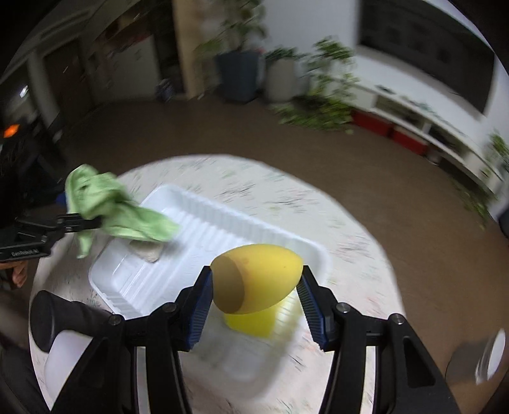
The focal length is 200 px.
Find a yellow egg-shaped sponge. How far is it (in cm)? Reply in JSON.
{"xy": [251, 276], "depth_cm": 8.9}
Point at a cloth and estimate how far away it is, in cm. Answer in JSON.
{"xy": [92, 194], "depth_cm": 13.5}
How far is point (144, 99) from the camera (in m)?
2.17
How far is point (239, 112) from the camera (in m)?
1.51
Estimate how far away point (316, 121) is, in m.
1.31
